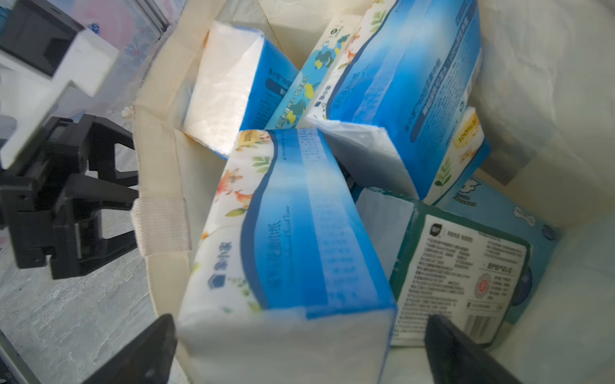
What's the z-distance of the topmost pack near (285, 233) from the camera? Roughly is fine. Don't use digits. ten centimetres
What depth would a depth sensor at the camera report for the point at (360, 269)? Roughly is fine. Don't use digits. eight centimetres
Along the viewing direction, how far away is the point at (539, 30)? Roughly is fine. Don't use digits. seventeen centimetres
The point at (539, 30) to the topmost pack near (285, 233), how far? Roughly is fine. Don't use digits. twenty-one centimetres
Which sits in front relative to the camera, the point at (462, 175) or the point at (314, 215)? the point at (314, 215)
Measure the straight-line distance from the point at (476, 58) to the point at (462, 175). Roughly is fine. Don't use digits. nine centimetres
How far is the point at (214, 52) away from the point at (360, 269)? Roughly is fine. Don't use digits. twenty centimetres
